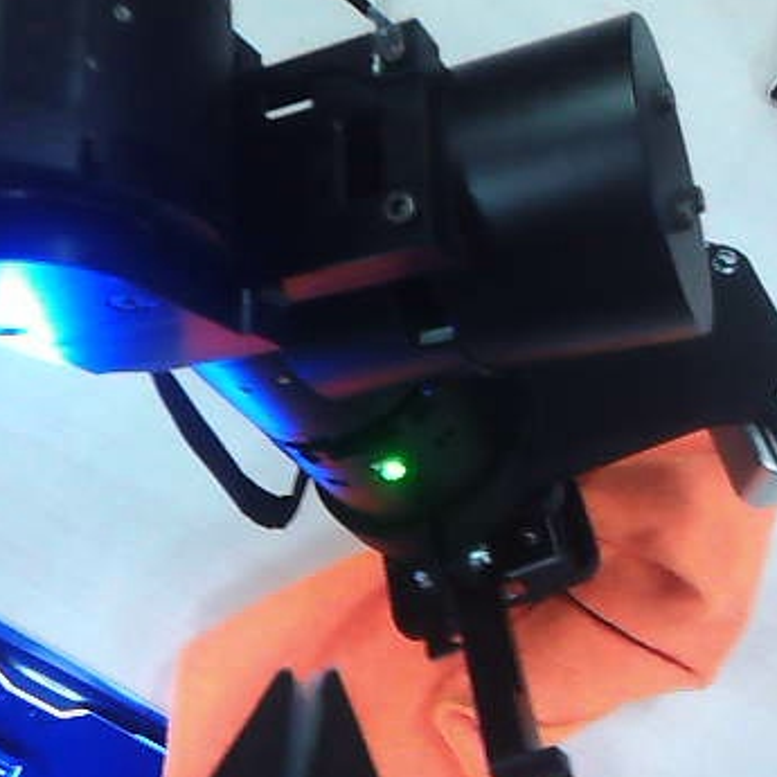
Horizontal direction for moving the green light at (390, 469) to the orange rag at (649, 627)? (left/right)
Right
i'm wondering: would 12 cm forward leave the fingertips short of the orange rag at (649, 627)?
Yes
